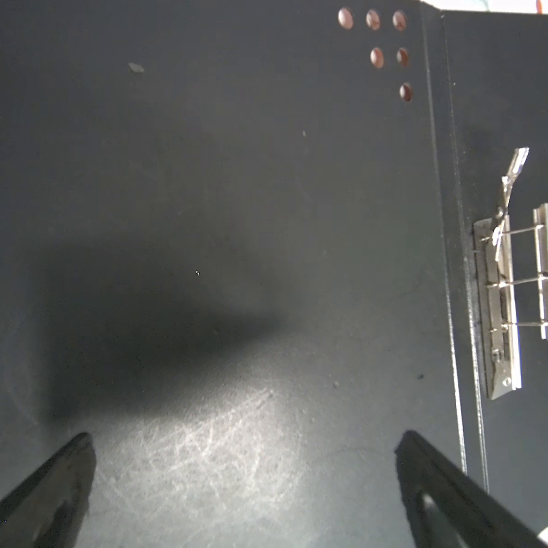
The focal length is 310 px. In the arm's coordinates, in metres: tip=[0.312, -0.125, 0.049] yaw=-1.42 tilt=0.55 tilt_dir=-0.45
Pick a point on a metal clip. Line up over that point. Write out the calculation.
Metal clip: pixel (492, 233)
Where the gripper would land: (212, 396)
Offset right in the picture ≈ 0.166 m
Offset up in the picture ≈ 0.070 m
Picture right, in the arm's axes = (cos(yaw), sin(yaw)) = (cos(-1.42), sin(-1.42)) = (0.150, -0.989)
Picture up, in the arm's axes = (-sin(yaw), cos(yaw)) = (0.989, 0.150)
Move = offset right × picture right + offset up × picture up = 0.166 × (0.150, -0.989) + 0.070 × (0.989, 0.150) = (0.094, -0.154) m
New position = tip + move = (0.312, -0.125) + (0.094, -0.154) = (0.406, -0.279) m
Length of the move = √(0.094² + (-0.154)²) = 0.180 m
Lined up before moving (within 0.02 m)? 0.180 ≥ 0.02, so no
